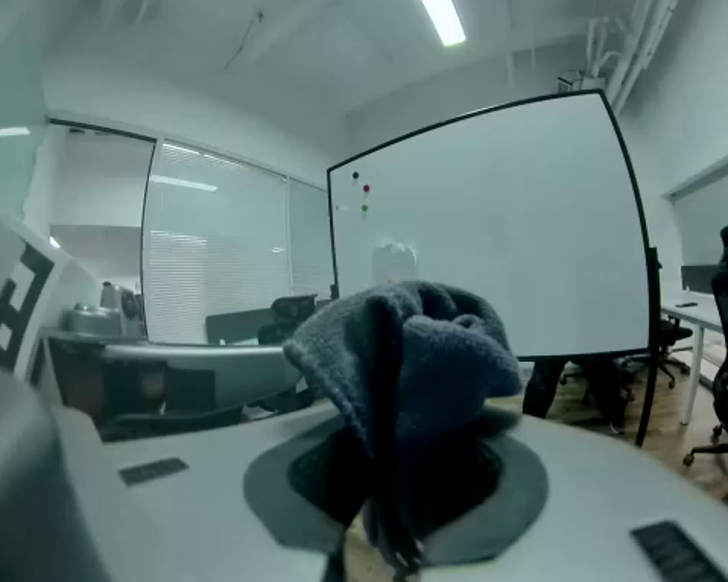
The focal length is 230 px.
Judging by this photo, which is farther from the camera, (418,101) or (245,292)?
(418,101)

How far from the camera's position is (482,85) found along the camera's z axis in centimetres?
196.7

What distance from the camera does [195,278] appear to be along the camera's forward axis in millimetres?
1661

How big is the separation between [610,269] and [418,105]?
3141mm

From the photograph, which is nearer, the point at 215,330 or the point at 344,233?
the point at 344,233

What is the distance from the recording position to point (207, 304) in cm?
172.5

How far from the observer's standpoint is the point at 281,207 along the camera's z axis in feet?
7.60

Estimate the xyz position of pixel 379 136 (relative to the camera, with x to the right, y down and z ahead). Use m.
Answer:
(0.159, -2.186, 2.856)

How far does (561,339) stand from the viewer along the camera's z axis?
21.42 inches

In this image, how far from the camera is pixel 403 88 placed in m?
2.46

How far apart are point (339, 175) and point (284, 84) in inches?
94.68

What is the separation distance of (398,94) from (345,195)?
2.82 meters

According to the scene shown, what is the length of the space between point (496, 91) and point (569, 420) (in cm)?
343.1

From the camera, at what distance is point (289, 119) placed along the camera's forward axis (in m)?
2.29

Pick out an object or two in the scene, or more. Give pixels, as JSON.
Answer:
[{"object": "bunched cloth", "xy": [398, 344]}]

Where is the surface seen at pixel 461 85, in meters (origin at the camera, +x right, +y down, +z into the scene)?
(1.131, -2.594, 2.107)

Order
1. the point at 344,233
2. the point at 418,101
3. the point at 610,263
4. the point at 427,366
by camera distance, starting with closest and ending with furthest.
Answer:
the point at 427,366 → the point at 610,263 → the point at 344,233 → the point at 418,101

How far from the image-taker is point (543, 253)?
56.5cm
